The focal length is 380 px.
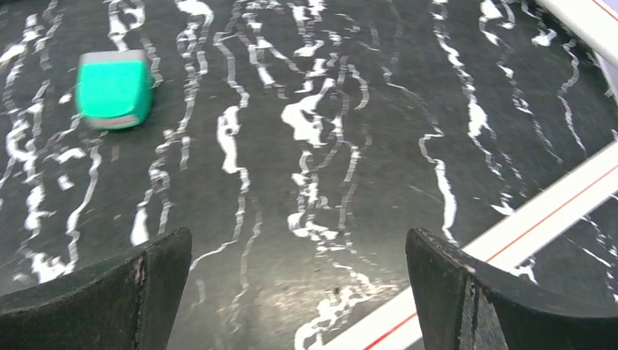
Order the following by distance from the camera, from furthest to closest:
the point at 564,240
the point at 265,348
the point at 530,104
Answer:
the point at 530,104, the point at 564,240, the point at 265,348

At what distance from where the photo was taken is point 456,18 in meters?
0.312

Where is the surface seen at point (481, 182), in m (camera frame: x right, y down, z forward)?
(0.117, 0.005, 0.253)

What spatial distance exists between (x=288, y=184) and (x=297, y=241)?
3.9cm

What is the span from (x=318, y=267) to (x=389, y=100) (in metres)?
0.132

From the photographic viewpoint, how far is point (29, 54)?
29.6 cm

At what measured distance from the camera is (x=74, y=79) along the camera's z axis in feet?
0.939

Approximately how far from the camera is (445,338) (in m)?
0.103

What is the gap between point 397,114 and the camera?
0.900ft

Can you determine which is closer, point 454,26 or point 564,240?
point 564,240

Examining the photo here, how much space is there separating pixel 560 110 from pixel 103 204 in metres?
0.327

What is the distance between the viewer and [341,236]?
0.238m

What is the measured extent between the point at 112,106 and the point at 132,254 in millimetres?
180

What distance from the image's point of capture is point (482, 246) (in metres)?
0.213

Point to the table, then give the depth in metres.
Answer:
(294,265), 0.230 metres

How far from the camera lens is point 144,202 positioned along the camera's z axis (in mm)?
247

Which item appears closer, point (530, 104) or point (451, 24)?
point (530, 104)

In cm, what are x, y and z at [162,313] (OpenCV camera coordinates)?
(-4.7, 4.4, 12.0)
